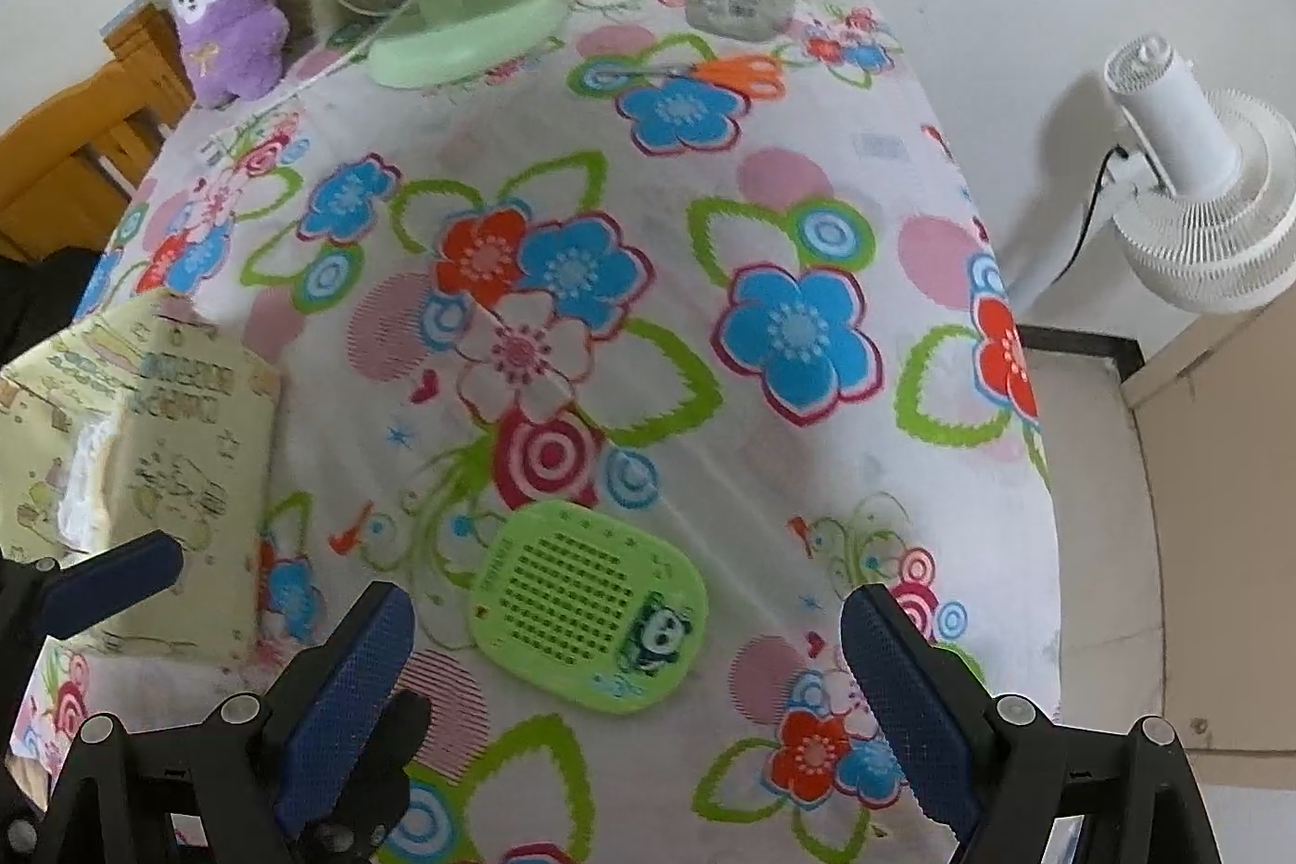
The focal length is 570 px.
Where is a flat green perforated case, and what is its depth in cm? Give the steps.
Pixel: (590, 606)
Edge pixels: (484, 558), (696, 659)
Size in pixels = sqrt((696 - 484)^2 + (659 - 558)^2) = 235 px
Real size ≈ 9.2 cm
Distance = focal length * real size / size in pixels = 570 * 9.2 / 235 = 22.3 cm
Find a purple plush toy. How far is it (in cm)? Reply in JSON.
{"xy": [223, 31], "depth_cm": 32.4}
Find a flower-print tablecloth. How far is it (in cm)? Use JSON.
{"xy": [817, 189], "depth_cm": 28.5}
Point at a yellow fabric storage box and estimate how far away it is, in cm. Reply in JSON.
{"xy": [168, 467], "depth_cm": 17.3}
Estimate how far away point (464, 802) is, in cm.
19.2
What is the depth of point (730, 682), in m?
0.204
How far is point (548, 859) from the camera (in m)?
0.181
